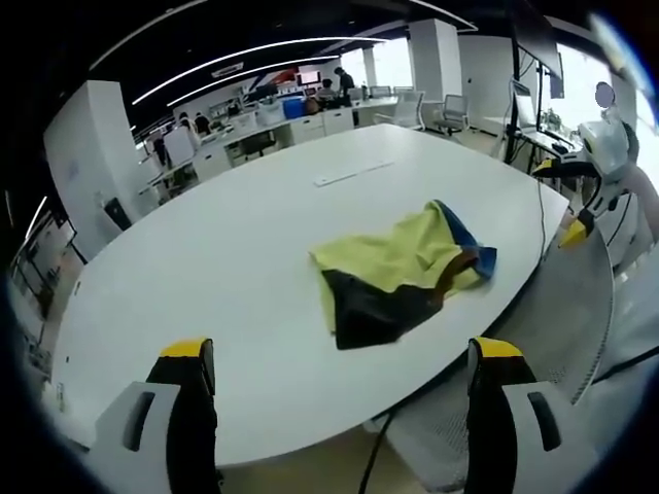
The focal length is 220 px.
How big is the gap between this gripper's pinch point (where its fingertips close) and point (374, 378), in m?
0.170

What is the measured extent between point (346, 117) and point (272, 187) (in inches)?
84.72

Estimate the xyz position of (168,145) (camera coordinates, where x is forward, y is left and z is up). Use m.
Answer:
(1.584, 1.838, 1.075)

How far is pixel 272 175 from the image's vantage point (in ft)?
2.619

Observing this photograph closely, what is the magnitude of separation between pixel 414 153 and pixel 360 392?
822 millimetres

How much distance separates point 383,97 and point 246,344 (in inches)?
188.84

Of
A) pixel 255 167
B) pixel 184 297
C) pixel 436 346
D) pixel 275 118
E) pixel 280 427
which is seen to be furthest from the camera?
pixel 275 118

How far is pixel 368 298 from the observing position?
295mm

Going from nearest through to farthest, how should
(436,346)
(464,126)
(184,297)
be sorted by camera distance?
(436,346) → (184,297) → (464,126)

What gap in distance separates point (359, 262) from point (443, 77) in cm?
447.4

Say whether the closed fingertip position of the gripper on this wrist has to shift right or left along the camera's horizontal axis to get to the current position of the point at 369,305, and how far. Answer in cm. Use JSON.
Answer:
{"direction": "right", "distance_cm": 4.0}

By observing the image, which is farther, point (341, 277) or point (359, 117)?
point (359, 117)

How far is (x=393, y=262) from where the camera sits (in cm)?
35.9

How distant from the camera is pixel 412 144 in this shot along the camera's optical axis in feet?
2.865

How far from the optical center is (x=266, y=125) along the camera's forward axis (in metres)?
2.112

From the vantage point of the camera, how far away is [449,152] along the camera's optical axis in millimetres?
766

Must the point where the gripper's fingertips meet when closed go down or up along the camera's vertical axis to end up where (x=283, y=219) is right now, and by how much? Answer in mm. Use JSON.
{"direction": "up", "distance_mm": 119}

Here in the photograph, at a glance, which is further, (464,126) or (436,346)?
(464,126)

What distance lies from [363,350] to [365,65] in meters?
8.381

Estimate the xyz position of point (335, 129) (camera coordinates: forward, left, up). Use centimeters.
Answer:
(236.5, 6.9, 141.8)

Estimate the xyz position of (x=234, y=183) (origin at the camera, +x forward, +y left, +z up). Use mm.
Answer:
(822, 454, 268)

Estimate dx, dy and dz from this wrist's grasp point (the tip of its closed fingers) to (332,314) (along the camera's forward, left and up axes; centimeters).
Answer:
(19.3, 1.1, -5.2)

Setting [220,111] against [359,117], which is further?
[220,111]

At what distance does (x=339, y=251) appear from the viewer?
1.281ft

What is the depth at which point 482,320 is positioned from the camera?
10.42 inches

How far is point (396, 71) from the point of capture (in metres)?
4.781

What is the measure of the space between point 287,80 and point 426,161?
8960 millimetres
